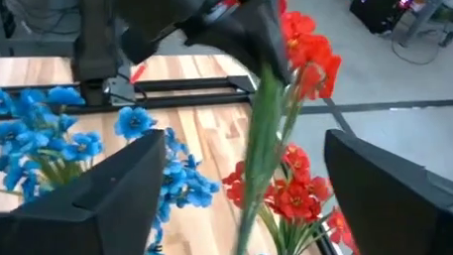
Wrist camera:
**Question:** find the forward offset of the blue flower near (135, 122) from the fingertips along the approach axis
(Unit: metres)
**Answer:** 0.19 metres

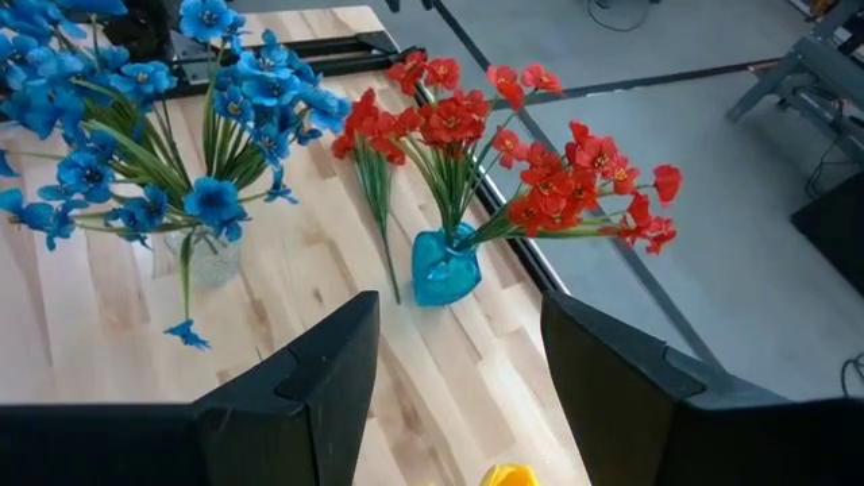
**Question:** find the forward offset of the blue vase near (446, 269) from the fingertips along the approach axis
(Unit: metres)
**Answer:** 0.34 metres

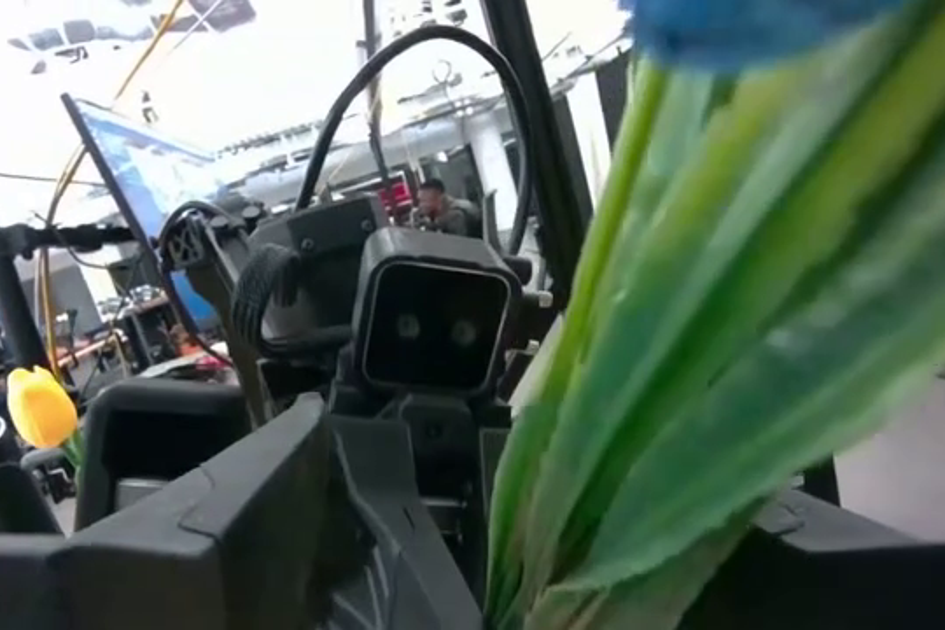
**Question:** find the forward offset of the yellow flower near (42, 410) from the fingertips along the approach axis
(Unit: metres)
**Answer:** 0.19 metres

